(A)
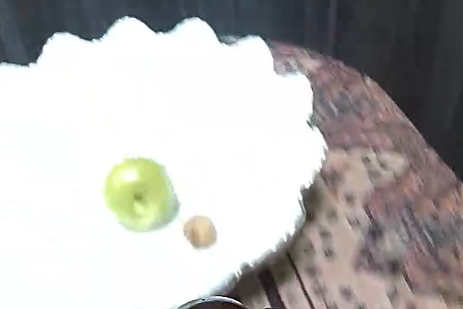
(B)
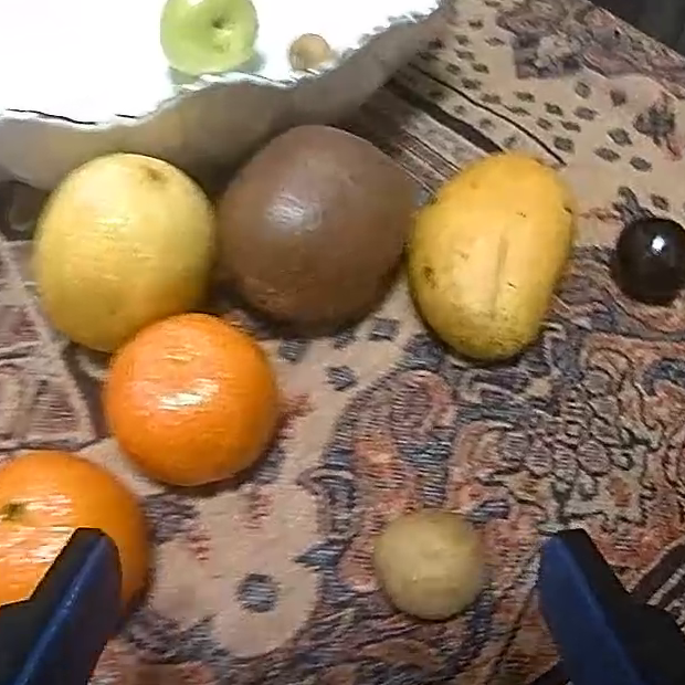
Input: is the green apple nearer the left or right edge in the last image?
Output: Left.
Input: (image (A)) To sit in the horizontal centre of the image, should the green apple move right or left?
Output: Right.
